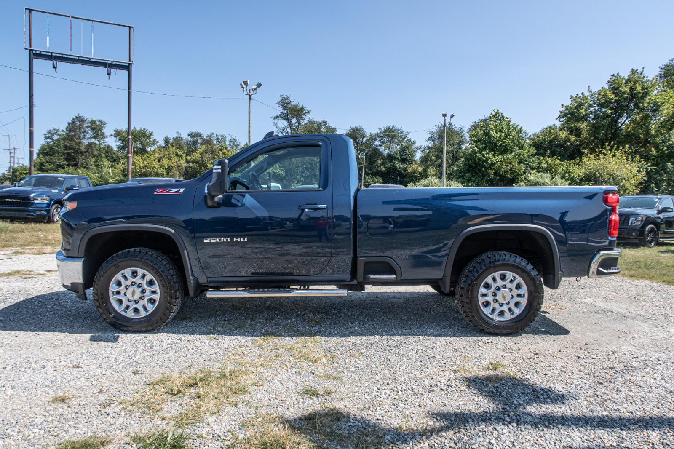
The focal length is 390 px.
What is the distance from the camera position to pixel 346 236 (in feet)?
13.1

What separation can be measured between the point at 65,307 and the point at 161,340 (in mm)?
2055

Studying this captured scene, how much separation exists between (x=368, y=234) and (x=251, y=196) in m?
1.26

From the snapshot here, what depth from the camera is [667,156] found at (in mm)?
28969

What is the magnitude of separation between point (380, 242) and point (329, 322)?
3.89 feet

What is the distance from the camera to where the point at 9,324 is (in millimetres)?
4379

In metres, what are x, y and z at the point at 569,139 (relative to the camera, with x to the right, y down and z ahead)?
(20.68, -7.54, 34.88)

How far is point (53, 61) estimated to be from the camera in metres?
22.1

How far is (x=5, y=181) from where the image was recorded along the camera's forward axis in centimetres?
7906

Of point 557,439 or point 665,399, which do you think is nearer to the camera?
point 557,439

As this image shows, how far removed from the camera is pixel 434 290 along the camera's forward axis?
6.12 m

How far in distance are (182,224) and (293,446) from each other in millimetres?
2567

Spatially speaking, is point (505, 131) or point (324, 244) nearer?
point (324, 244)

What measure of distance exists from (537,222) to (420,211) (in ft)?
3.86

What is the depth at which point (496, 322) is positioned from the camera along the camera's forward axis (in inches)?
159

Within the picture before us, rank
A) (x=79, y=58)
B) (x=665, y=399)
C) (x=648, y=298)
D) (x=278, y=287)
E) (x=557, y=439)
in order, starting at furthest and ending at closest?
(x=79, y=58)
(x=648, y=298)
(x=278, y=287)
(x=665, y=399)
(x=557, y=439)

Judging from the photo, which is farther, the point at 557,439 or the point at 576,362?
the point at 576,362

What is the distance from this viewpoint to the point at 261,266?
4.07m

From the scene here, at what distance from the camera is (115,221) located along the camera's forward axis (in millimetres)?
4008

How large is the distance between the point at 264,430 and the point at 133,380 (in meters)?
1.33

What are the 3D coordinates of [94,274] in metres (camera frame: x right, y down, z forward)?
(-2.71, 0.56, 4.39)

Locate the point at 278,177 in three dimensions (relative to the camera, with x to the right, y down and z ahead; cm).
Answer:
(-63, -50, 419)

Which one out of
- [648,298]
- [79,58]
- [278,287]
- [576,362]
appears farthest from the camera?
[79,58]
